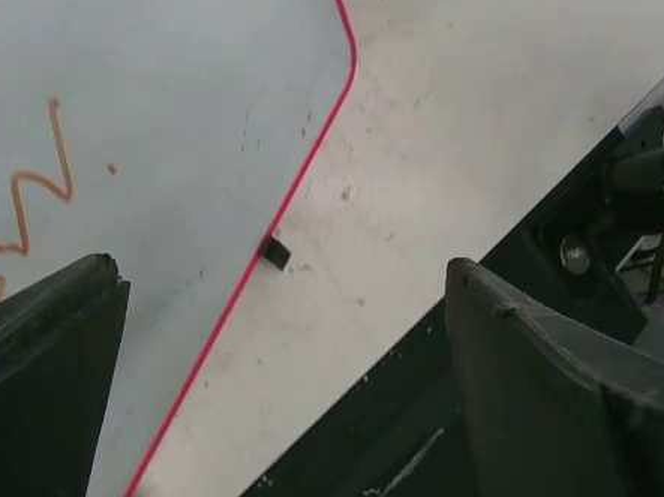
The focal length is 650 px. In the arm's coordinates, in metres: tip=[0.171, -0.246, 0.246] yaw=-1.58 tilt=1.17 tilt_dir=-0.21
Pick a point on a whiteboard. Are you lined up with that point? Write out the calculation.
Whiteboard: pixel (12, 45)
Spot straight below the gripper: (141, 307)
Offset right in the picture: about -0.064 m
Offset up in the picture: about 0.076 m
Picture right, in the arm's axes = (cos(yaw), sin(yaw)) = (cos(-1.58), sin(-1.58)) = (-0.009, -1.000)
Picture up, in the arm's axes = (-sin(yaw), cos(yaw)) = (1.000, -0.009)
Move = offset right * picture right + offset up * picture up = -0.064 * (-0.009, -1.000) + 0.076 * (1.000, -0.009) = (0.077, 0.063) m
New position = tip + move = (0.171, -0.246) + (0.077, 0.063) = (0.248, -0.183) m
Distance to move = sqrt(0.077^2 + 0.063^2) = 0.099 m
Lined up (within 0.02 m)? 0.099 >= 0.02, so no
